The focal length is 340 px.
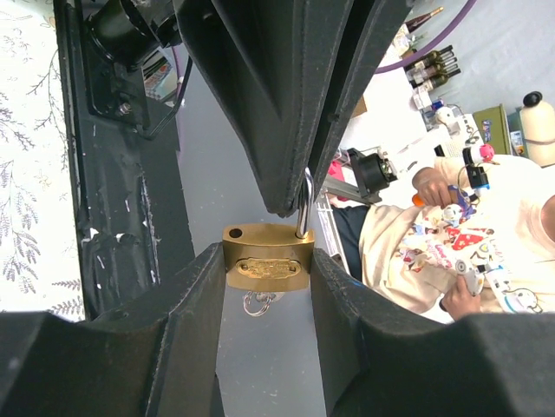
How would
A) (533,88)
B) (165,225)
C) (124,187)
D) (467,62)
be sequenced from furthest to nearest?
(467,62) → (533,88) → (165,225) → (124,187)

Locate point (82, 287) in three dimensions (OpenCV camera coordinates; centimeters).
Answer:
(-15.7, 6.3, 28.2)

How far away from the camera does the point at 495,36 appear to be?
2.179 m

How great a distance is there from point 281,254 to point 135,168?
0.282 m

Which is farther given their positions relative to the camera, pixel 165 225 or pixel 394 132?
pixel 394 132

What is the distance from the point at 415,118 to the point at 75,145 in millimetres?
2163

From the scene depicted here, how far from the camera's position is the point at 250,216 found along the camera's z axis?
20.33 inches

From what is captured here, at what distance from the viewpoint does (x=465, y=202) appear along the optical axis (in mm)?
877

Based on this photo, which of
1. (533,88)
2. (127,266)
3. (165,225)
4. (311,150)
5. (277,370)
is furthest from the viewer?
(533,88)

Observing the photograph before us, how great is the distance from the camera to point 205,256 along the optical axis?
4.92 inches

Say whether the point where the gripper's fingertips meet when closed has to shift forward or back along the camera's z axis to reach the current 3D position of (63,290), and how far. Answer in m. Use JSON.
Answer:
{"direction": "forward", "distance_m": 0.116}

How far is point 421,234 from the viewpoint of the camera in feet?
3.045

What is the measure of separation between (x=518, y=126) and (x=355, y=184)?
150.4 cm

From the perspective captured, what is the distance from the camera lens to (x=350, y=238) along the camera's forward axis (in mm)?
1001

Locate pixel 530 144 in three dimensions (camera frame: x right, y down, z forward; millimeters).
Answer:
(1410, -363, 1825)

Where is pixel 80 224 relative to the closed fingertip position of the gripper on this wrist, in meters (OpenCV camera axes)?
(-0.166, -0.007, 0.147)

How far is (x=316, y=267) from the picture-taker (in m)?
0.120

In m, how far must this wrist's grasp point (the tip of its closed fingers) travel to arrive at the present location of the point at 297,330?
0.407

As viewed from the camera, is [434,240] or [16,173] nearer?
[16,173]

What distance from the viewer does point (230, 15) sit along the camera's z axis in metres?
0.101

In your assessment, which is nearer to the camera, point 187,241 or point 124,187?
point 124,187

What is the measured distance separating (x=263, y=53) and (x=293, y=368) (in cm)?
46.5

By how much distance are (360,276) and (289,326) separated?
545mm

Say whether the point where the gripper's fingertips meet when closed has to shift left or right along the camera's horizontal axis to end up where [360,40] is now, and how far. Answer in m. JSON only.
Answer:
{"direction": "right", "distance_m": 0.027}

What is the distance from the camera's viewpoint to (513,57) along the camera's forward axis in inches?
83.68

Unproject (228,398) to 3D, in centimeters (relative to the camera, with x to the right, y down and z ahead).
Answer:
(-4.6, 20.2, 36.6)

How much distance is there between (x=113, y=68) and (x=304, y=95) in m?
0.360
